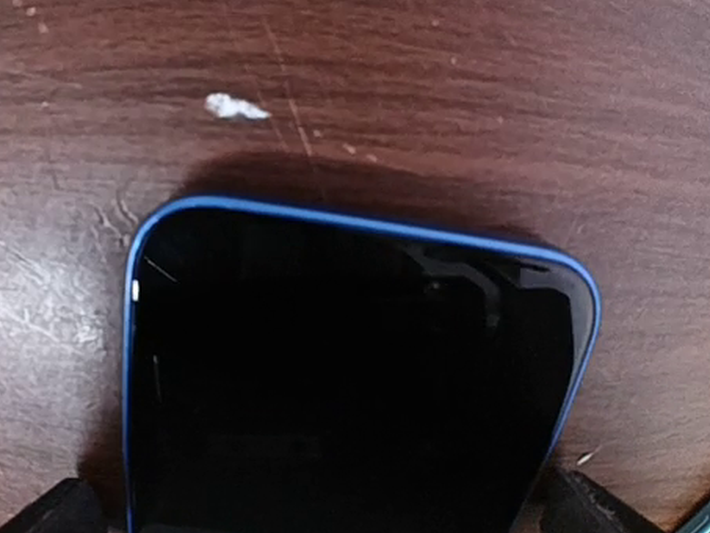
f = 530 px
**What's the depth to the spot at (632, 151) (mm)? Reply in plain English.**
It's roughly 80 mm from the lens.

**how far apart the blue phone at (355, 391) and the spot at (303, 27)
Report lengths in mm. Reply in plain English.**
Looks like 55 mm.

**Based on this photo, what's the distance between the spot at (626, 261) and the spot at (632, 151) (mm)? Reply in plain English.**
I'd say 19 mm.

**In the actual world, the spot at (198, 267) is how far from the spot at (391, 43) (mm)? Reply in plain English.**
About 43 mm apart.

